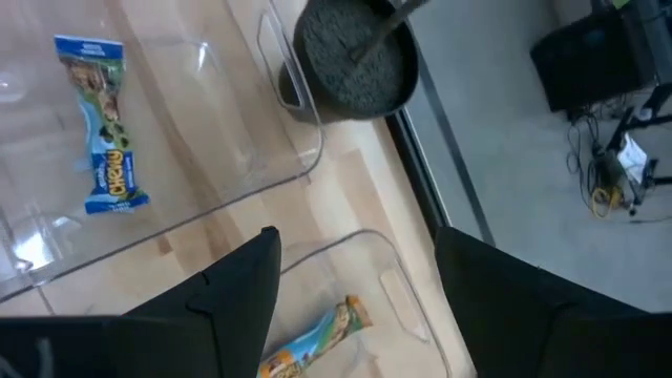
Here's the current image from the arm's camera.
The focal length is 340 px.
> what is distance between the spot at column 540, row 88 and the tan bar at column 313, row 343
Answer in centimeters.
Around 289.8 cm.
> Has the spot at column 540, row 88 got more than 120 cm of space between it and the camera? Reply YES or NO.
YES
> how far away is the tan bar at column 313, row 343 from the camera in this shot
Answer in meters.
Somewhere near 0.301 m.
